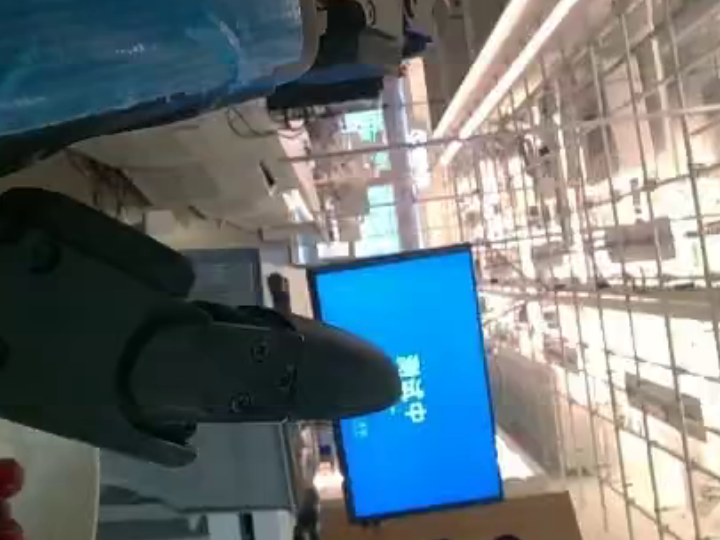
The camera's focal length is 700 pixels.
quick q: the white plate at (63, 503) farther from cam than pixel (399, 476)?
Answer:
No.
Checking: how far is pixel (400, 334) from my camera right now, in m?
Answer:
1.435 meters.
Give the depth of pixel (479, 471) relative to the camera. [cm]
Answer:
147.3 centimeters.
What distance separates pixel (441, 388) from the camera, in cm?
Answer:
144.9 centimeters.
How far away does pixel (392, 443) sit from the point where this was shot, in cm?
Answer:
145.7 centimeters.
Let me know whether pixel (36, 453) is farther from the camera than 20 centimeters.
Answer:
Yes.
